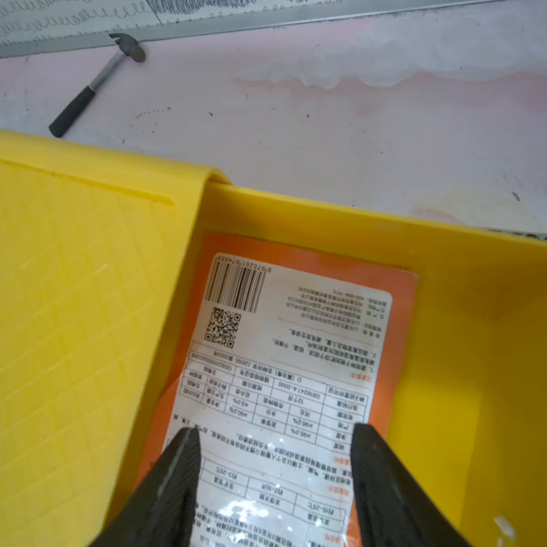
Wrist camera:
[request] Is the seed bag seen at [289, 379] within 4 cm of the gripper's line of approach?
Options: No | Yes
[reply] Yes
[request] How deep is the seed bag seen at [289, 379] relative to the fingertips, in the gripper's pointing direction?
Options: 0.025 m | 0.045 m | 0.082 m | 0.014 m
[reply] 0.045 m
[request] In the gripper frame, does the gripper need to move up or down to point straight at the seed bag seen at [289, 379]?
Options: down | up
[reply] down
